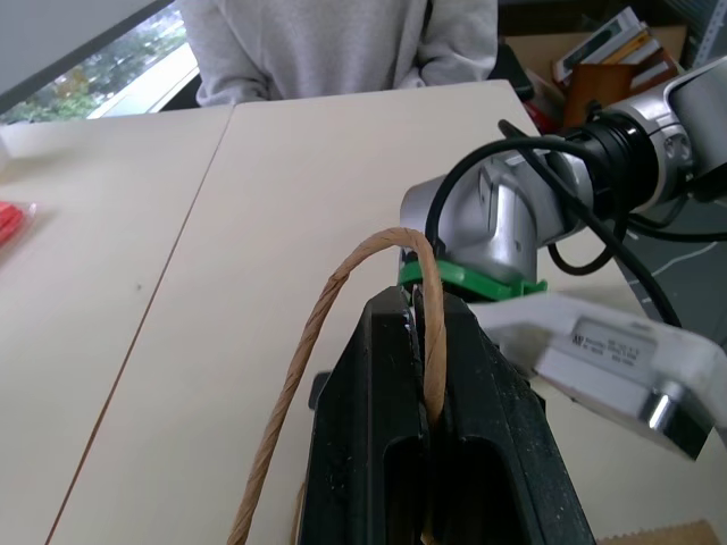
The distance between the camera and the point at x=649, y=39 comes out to 1222 mm.
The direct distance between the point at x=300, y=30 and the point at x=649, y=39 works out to 1077 mm.
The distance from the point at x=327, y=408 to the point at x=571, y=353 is 98 mm.
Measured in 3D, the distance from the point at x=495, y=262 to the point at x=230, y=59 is 684 mm.
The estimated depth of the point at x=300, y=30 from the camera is 685 mm.
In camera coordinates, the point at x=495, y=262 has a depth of 195 mm.
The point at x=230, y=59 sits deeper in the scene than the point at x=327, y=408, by 658 mm.
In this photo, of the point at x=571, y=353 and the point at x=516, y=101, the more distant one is the point at x=516, y=101.
